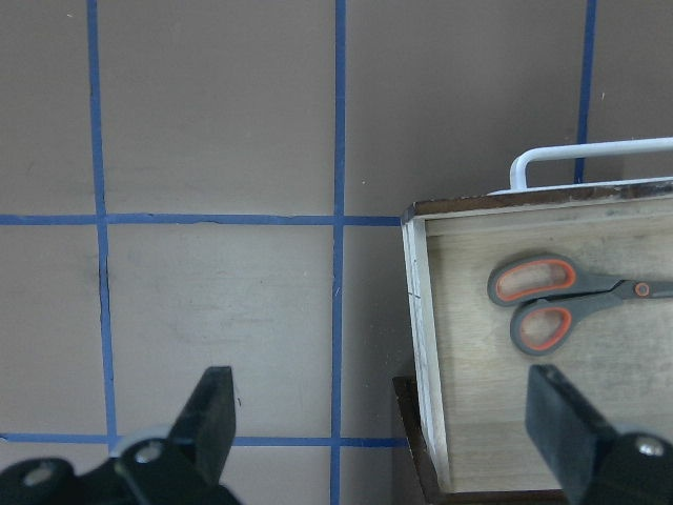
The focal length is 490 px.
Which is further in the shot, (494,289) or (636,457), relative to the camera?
(494,289)

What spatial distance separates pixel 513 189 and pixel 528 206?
0.071ft

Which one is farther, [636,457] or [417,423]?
[417,423]

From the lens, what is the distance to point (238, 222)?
1.621 ft

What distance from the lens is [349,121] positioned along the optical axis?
485 mm

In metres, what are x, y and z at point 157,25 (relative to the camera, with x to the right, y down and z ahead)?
(-0.178, -0.223, 0.475)

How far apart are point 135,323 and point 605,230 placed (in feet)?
1.474

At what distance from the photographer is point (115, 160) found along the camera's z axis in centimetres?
48.8

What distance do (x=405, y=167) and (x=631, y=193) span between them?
207mm

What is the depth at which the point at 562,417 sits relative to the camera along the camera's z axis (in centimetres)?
11.8

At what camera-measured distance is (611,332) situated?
39.0 centimetres

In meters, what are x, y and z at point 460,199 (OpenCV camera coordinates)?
(0.081, -0.037, 0.327)

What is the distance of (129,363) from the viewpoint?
50.9 cm

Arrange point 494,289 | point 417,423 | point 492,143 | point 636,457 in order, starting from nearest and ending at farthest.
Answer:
point 636,457 → point 494,289 → point 417,423 → point 492,143

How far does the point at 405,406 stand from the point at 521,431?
0.330 feet

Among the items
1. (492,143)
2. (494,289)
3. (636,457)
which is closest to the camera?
(636,457)

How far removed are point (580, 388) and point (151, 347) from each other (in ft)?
1.332

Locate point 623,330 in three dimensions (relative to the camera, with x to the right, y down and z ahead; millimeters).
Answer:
(228, 62, 390)

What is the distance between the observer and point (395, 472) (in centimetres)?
48.0

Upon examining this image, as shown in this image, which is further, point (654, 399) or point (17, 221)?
point (17, 221)

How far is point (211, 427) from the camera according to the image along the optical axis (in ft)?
0.376

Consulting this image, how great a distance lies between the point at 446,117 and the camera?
48.4cm

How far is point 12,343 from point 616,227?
587mm
